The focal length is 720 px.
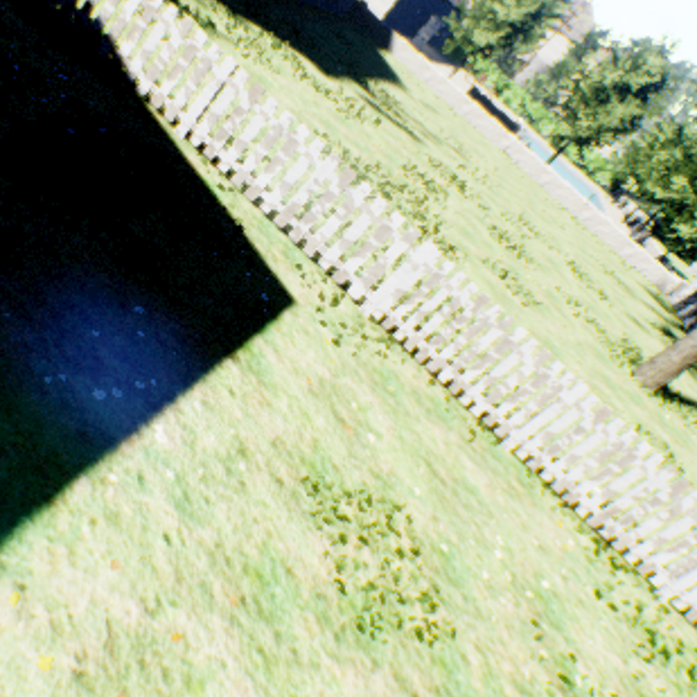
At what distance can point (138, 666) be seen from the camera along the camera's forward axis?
406cm

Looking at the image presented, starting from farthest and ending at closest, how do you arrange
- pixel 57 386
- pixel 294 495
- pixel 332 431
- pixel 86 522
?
pixel 332 431 > pixel 294 495 > pixel 57 386 > pixel 86 522

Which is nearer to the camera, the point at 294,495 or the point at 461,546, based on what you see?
the point at 294,495

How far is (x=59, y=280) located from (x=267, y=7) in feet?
61.9

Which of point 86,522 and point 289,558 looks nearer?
point 86,522

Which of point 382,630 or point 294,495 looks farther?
point 294,495

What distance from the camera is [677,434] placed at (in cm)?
1725

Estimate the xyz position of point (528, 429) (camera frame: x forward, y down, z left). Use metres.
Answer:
(9.72, 0.96, -2.16)

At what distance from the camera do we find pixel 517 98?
211 ft

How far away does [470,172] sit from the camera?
24561mm

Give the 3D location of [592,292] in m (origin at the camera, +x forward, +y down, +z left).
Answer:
(23.34, -1.83, -7.15)

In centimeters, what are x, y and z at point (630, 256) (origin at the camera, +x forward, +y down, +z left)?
(3601, -450, -1277)

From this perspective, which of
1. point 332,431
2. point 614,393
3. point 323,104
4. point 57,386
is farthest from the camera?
point 323,104

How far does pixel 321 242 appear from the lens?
9582 mm

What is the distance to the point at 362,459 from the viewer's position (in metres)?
7.24

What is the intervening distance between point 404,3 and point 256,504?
139 ft

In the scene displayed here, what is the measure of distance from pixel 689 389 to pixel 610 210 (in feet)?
112

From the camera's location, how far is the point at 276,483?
19.7 feet

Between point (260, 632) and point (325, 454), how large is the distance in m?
2.17

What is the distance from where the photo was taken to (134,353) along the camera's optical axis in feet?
19.0

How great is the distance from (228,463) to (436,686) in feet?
7.24

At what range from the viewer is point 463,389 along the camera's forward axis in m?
9.79

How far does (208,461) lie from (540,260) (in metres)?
17.3
